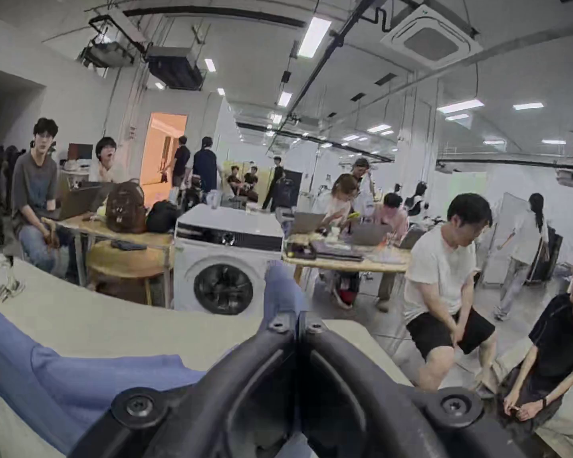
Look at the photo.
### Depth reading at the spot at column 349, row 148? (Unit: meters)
7.53 m

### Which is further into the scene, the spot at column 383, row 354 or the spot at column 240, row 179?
the spot at column 240, row 179

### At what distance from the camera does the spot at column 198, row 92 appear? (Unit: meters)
5.04 m

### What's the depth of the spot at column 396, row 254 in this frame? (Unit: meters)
1.63 m

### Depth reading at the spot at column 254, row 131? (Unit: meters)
7.37 m

